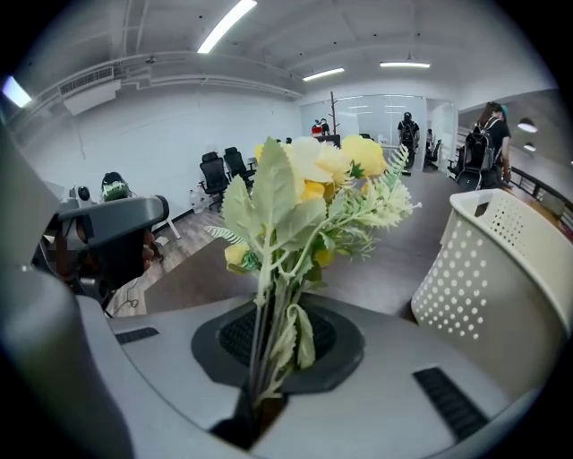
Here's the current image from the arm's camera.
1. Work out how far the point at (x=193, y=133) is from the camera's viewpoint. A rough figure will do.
Estimated at 240 centimetres.
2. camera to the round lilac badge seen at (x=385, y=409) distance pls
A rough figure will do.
I can't answer that: there isn't a round lilac badge in the photo.
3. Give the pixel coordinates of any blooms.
(x=313, y=176)
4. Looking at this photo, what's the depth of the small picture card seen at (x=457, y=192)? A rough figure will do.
I can't see the small picture card here.
